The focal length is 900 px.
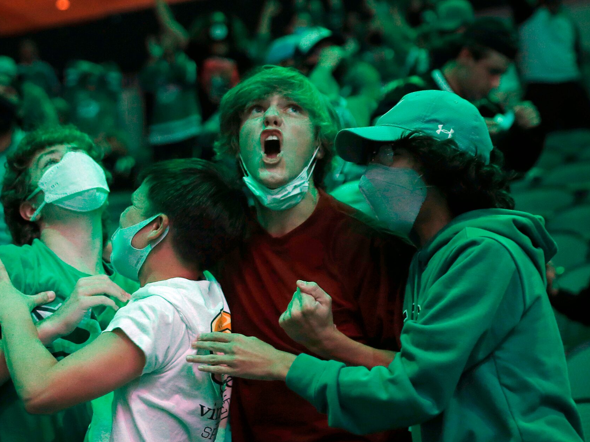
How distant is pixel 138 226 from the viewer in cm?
192

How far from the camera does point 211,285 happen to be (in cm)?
194

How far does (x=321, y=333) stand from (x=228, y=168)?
71 cm

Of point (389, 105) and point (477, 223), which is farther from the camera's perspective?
point (389, 105)

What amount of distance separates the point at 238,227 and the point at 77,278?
405 millimetres

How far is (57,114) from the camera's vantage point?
851 cm

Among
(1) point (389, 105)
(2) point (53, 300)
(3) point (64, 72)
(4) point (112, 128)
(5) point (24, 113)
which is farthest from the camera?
(3) point (64, 72)

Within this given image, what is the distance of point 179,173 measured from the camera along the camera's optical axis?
1976 millimetres

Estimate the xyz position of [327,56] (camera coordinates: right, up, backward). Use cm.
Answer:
(14, 71, -391)

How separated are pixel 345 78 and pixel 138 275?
2.91 m

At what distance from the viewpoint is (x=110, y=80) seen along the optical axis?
445 inches

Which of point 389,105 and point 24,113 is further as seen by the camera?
point 24,113

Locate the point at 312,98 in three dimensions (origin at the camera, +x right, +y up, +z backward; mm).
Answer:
(43, 302, -2219)

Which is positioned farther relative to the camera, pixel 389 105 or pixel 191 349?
pixel 389 105

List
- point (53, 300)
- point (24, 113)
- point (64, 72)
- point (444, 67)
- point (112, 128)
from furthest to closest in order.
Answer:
point (64, 72) → point (112, 128) → point (24, 113) → point (444, 67) → point (53, 300)

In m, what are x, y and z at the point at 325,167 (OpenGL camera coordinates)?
(0.07, 0.13, -2.27)

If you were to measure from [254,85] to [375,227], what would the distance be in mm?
454

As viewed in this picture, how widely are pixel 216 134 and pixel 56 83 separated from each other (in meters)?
6.99

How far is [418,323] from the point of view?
1661 mm

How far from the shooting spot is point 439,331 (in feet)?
5.29

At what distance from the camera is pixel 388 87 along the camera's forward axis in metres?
3.52

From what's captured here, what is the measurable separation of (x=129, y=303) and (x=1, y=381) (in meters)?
0.33

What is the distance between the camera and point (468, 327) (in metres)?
1.61
